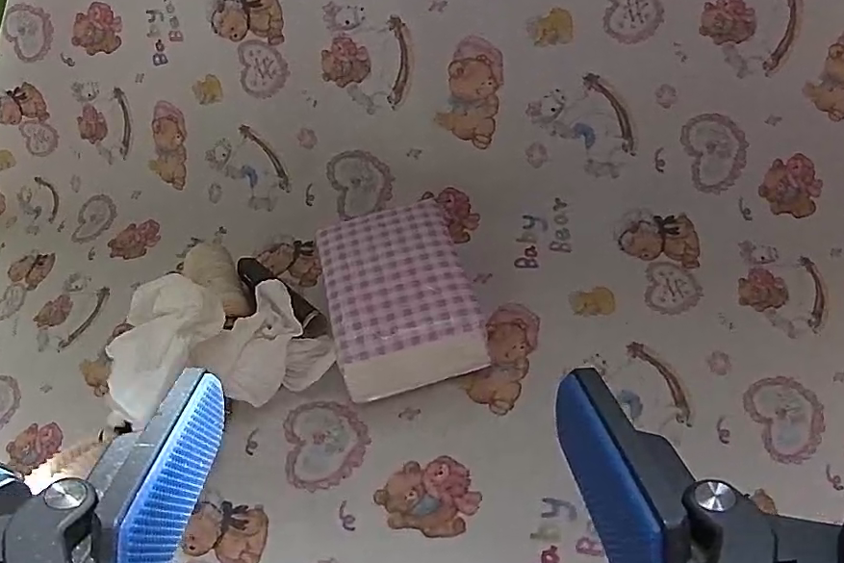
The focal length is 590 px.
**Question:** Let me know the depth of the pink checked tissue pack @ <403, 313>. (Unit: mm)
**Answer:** 202 millimetres or so.

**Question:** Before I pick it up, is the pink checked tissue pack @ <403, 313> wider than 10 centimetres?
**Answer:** no

